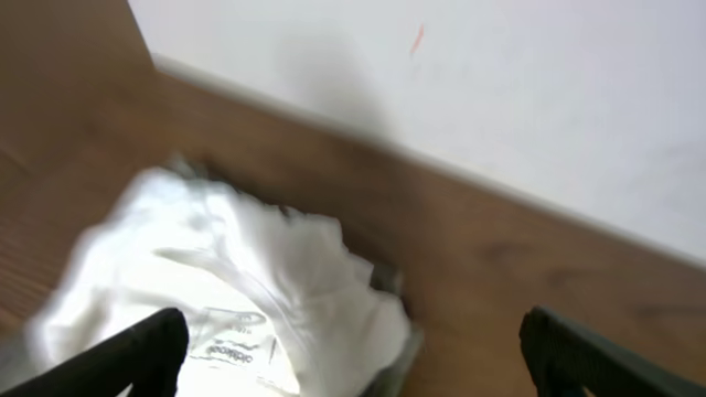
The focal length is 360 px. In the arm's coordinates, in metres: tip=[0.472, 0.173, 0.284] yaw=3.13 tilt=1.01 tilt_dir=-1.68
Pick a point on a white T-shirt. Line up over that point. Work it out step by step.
White T-shirt: at (244, 275)
Going straight down, the gripper lands at: (310, 381)
Offset right in the picture: about -0.060 m
Offset up in the picture: about 0.076 m
Picture right, in the arm's axes = (cos(yaw), sin(yaw)) = (cos(3.13), sin(3.13)) = (-1.000, 0.012)
Picture up, in the arm's axes = (-sin(yaw), cos(yaw)) = (-0.012, -1.000)
Move = offset right * picture right + offset up * picture up = -0.060 * (-1.000, 0.012) + 0.076 * (-0.012, -1.000) = (0.059, -0.077) m
New position = tip + move = (0.472, 0.173) + (0.059, -0.077) = (0.531, 0.096) m
Length of the move = sqrt(0.059^2 + (-0.077)^2) = 0.097 m
Lined up before the move (within 0.02 m)? 0.097 >= 0.02, so no
